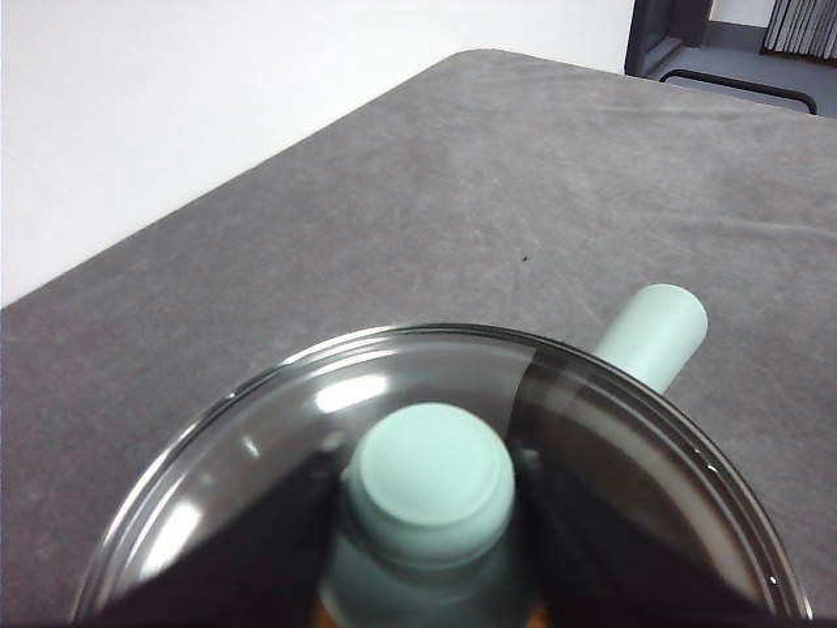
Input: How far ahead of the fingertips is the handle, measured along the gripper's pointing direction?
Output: about 4.0 in
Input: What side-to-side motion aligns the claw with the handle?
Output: 3.3 in right
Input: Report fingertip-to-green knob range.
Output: about 0.7 in
